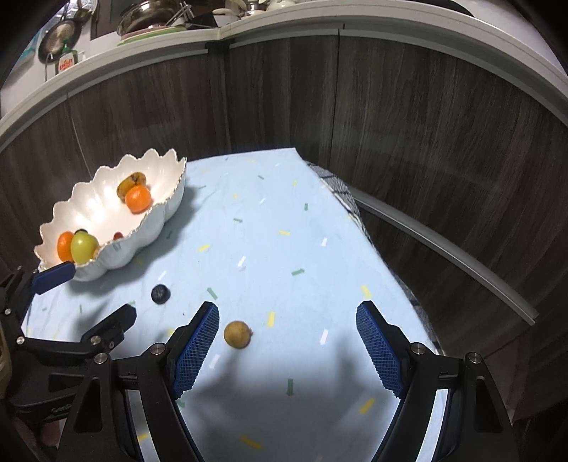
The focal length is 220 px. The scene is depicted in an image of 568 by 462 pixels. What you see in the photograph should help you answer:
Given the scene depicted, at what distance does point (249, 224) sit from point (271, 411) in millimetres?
214

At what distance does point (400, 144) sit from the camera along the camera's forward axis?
0.301m

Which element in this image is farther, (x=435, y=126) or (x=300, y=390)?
(x=435, y=126)

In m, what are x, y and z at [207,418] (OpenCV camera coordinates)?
(-0.062, 0.135, 0.122)

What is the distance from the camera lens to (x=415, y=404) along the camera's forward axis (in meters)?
0.046

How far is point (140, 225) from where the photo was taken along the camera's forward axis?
18.9cm

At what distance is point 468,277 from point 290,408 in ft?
1.314

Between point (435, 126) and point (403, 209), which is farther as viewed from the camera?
point (403, 209)

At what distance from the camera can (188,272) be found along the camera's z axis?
0.737 feet

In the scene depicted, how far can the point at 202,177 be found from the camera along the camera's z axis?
0.369m

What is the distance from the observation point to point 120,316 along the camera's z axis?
0.112 metres

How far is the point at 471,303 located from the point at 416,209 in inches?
9.63

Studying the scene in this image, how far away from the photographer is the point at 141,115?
38.8cm

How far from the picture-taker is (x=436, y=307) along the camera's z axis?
409 millimetres

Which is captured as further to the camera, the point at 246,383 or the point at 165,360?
the point at 246,383

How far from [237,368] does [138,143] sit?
1.872 feet

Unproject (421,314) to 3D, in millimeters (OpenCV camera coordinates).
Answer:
(134, 69, 181)

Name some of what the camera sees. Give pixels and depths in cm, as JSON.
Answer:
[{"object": "white scalloped bowl", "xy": [106, 198], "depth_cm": 30.2}, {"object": "small tan round fruit", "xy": [236, 334], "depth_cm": 16.1}, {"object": "dark blueberry", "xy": [160, 294], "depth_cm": 19.3}, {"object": "small table", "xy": [269, 220], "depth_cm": 28.1}, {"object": "grey rail", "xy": [443, 245], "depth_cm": 33.5}]
